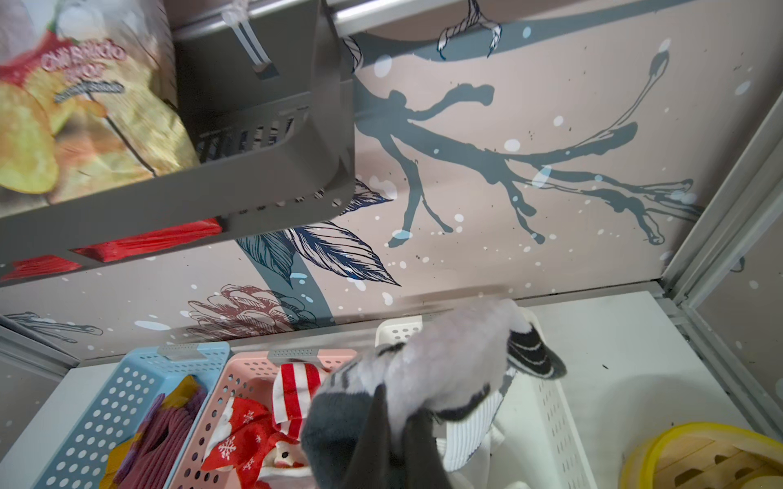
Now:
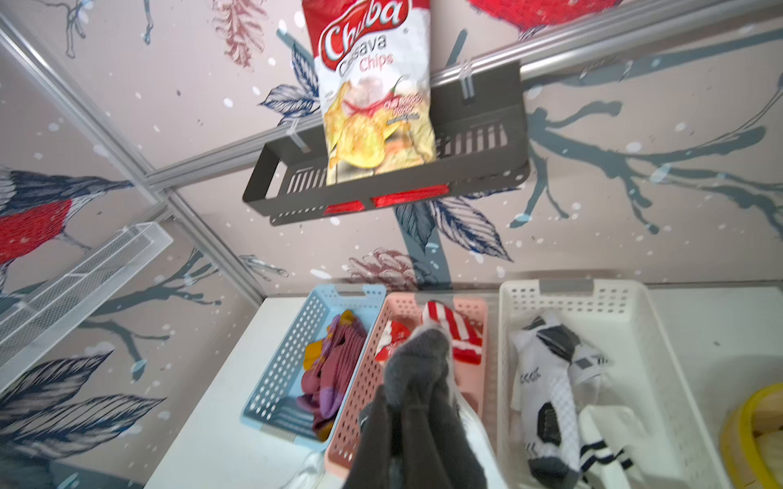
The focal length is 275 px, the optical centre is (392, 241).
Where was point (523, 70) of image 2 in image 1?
[338, 18]
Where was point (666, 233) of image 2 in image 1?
[551, 242]
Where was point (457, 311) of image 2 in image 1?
[326, 369]
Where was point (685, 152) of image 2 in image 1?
[564, 152]
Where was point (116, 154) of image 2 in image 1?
out of view
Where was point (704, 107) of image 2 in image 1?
[580, 97]
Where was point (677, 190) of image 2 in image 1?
[559, 195]
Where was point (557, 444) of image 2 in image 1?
out of view
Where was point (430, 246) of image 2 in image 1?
[295, 276]
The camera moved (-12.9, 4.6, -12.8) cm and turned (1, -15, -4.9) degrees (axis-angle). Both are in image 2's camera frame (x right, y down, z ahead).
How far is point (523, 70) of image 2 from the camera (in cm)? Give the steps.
In image 1: (338, 18)
Lens distortion: small, but non-square pixels can throw off triangulation
Depth by eye ~ 32.6 cm
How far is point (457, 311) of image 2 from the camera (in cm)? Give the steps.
In image 1: (326, 369)
Lens distortion: small, but non-square pixels can throw off triangulation
Depth by eye ~ 53.2 cm
